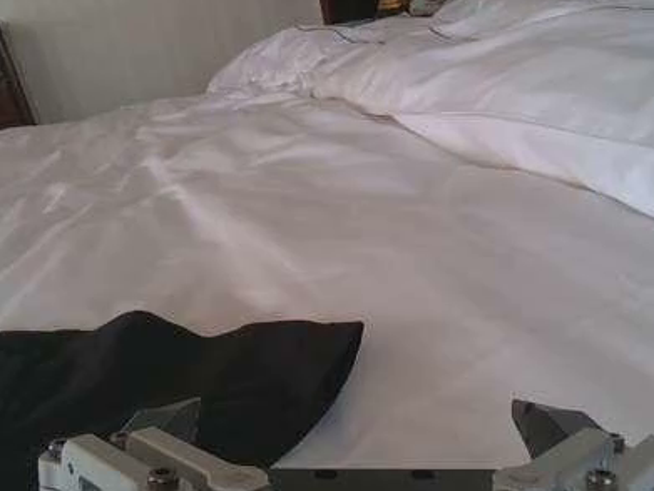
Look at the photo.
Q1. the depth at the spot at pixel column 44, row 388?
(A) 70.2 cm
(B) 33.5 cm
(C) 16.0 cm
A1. (B) 33.5 cm

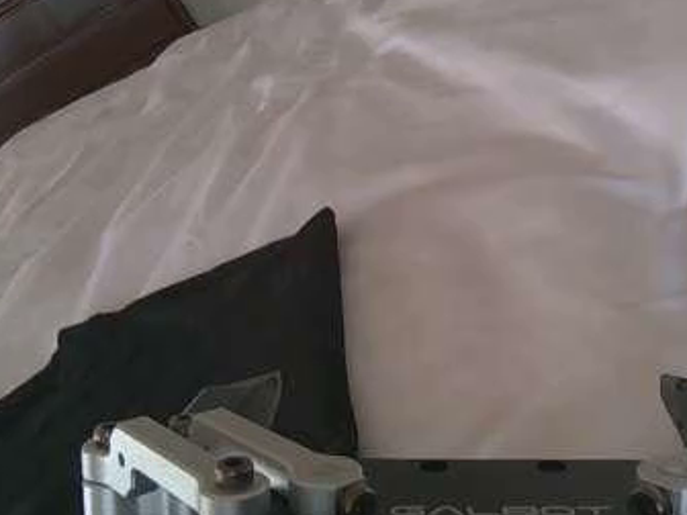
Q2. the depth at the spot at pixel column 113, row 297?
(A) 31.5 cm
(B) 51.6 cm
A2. (B) 51.6 cm

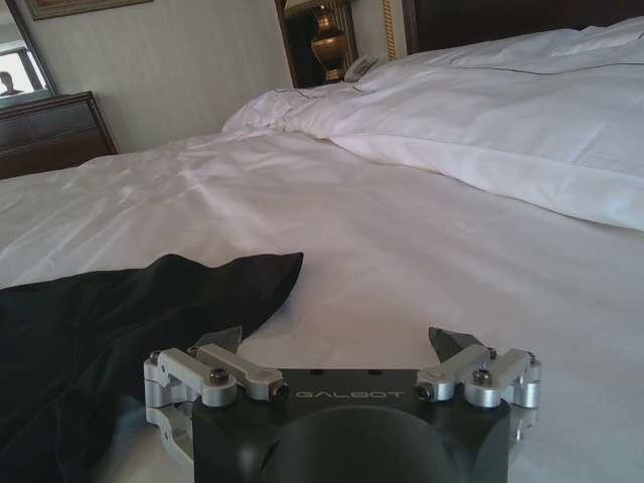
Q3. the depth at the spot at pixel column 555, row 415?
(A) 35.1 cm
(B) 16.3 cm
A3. (B) 16.3 cm

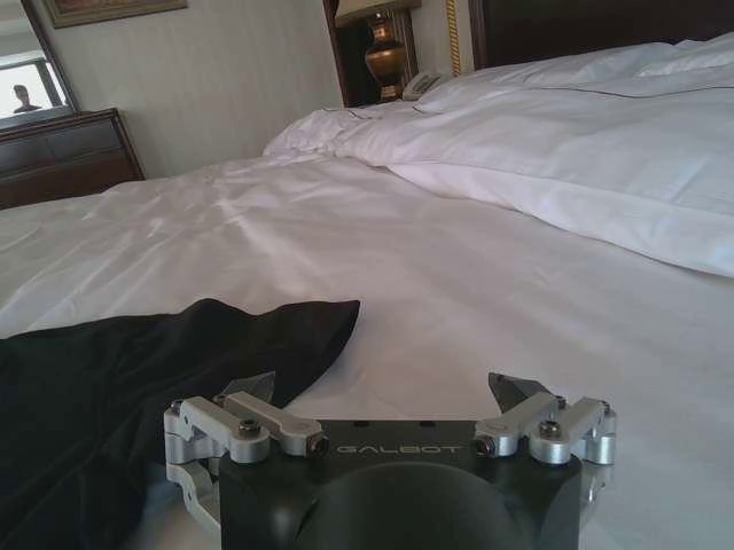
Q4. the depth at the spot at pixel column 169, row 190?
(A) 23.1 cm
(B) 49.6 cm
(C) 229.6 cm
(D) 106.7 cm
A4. (D) 106.7 cm

